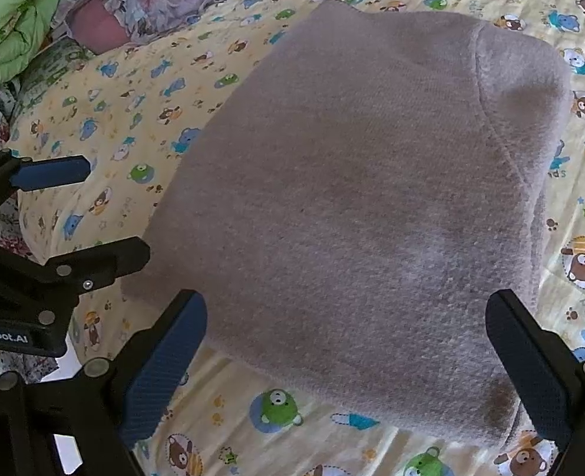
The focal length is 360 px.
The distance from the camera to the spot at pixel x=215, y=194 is 20.3cm.
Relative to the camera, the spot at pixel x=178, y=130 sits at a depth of 34.1cm.
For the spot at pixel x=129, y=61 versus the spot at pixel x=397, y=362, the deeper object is the spot at pixel x=129, y=61.
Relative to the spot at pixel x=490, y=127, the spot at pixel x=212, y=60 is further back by 23.9cm.
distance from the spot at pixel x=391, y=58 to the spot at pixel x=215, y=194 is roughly 14.3cm
